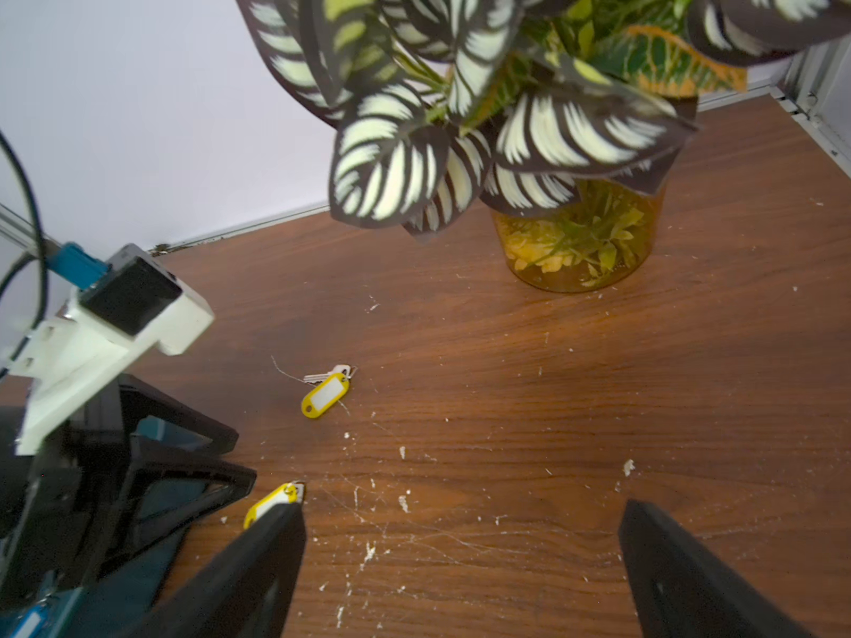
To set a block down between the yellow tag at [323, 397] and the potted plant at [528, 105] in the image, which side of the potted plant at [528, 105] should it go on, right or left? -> left
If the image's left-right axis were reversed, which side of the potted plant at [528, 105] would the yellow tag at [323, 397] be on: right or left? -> right
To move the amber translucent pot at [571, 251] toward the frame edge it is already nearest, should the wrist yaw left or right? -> left
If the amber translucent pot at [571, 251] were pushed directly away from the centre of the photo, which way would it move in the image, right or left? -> right
